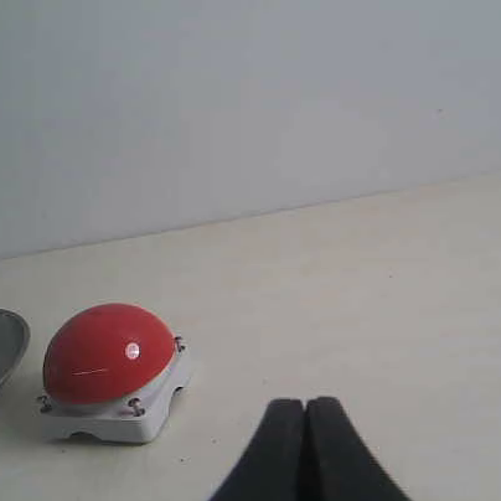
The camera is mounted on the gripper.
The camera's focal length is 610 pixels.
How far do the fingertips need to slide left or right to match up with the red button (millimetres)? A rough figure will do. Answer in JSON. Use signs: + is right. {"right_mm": -122}
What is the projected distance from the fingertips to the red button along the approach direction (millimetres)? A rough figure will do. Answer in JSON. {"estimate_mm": 257}
